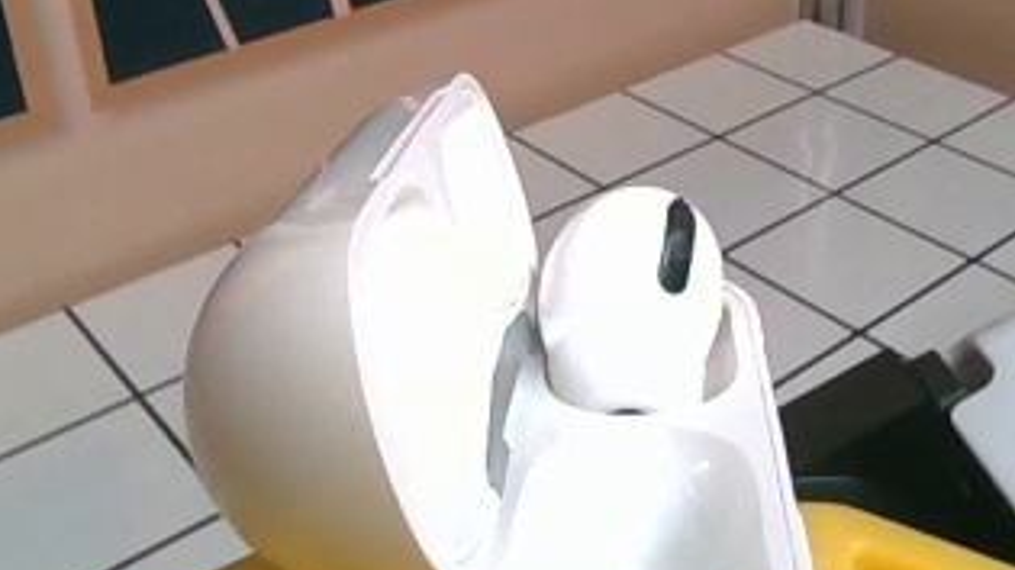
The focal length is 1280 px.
- in the photo, does the charging case at (617, 565) have to go down or up to get to the earbud?
(A) down (B) up
- B
- Is the earbud too wide for a parallel gripper with a 4 cm stroke?
(A) Yes (B) No
- B
